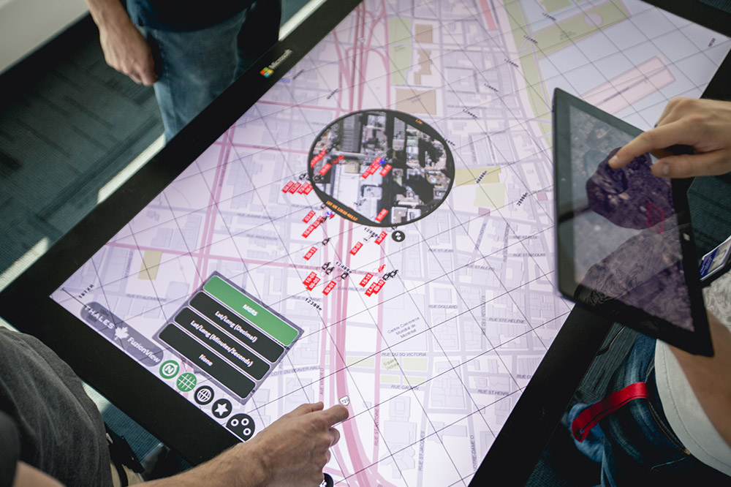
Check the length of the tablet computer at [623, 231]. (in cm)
roughly 31.0 cm
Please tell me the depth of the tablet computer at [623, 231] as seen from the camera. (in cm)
roughly 61.5 cm
